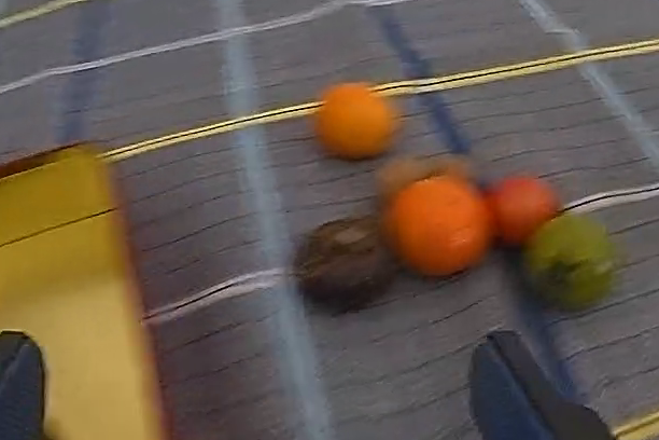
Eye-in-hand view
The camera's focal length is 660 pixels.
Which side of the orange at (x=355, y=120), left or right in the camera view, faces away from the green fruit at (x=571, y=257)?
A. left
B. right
A
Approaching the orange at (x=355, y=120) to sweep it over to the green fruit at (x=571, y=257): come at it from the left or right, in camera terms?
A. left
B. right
A
